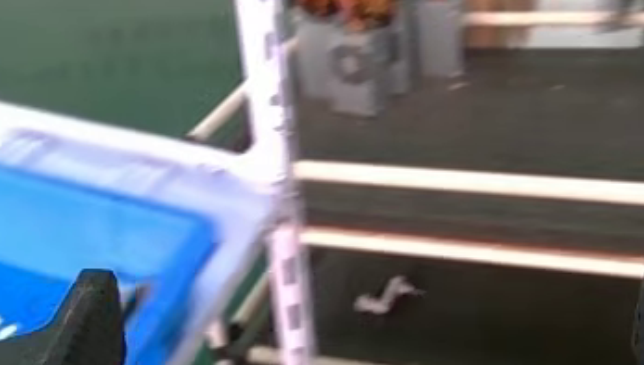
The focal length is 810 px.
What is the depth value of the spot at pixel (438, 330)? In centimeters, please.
About 150.9 cm.
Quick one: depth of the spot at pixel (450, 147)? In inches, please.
Roughly 51.8 in.
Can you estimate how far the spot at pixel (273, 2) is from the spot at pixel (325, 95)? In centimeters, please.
Approximately 97.1 cm.
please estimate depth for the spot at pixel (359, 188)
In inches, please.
Somewhere near 47.2 in.
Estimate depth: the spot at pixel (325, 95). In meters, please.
1.553 m from the camera.
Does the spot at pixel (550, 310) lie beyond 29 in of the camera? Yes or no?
yes
